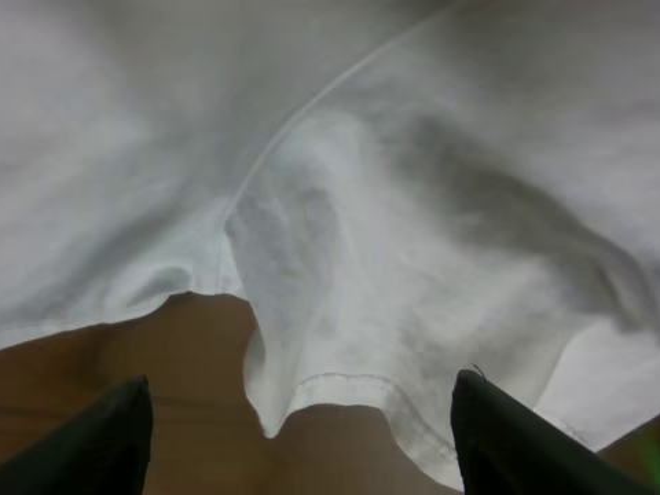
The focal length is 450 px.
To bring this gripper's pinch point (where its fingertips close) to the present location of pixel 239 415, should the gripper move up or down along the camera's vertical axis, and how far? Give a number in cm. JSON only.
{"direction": "down", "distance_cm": 4.2}

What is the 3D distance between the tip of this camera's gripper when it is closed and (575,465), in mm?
52

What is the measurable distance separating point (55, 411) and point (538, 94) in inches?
9.77

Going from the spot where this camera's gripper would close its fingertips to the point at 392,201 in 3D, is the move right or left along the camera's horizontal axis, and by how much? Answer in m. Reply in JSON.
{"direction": "right", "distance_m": 0.024}

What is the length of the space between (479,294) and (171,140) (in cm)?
9.9

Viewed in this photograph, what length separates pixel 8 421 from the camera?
227 mm

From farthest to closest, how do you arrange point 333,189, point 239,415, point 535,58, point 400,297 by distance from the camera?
1. point 239,415
2. point 400,297
3. point 333,189
4. point 535,58

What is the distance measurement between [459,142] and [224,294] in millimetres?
92

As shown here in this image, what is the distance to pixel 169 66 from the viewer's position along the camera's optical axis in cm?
10.9

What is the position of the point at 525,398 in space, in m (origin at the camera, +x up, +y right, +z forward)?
(-0.045, 0.058, 0.137)

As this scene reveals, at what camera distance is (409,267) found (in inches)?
5.41

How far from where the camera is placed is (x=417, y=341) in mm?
153

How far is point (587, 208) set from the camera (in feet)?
0.405

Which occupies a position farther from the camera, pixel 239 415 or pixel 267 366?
pixel 239 415

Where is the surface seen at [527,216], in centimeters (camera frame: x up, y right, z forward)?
(0.8, 5.3, 12.4)

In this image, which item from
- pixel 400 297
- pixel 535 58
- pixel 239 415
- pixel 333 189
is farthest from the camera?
pixel 239 415

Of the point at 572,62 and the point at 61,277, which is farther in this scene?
the point at 61,277

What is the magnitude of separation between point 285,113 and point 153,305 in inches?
3.19

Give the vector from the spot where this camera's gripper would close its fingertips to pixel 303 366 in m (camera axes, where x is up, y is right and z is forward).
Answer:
(-0.008, -0.003, 0.065)

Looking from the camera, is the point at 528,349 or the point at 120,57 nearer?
the point at 120,57

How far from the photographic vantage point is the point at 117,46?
10.7cm

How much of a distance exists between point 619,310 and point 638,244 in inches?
0.76

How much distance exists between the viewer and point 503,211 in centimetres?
12.4

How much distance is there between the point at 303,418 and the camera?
0.646 ft

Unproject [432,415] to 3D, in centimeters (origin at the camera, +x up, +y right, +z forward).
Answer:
(-5.7, 3.4, 15.4)

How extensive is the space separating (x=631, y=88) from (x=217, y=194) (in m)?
0.105

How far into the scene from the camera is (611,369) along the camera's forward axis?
0.466 feet
